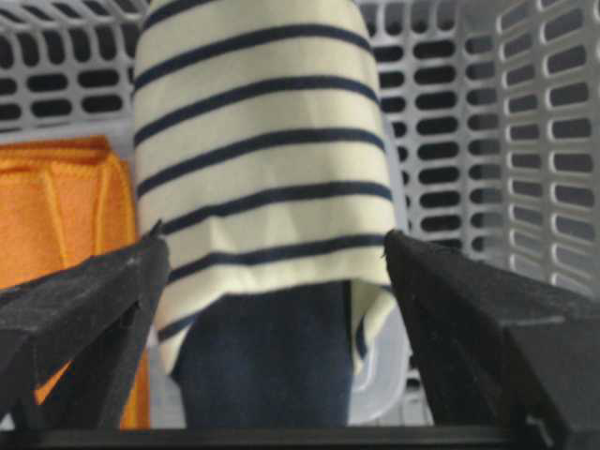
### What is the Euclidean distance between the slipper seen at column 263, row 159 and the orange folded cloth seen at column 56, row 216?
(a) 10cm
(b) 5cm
a

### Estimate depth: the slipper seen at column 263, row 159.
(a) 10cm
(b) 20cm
b

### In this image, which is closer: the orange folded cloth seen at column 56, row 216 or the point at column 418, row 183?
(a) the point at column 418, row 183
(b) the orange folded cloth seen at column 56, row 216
b

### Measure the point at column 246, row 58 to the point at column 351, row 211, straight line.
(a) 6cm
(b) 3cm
a

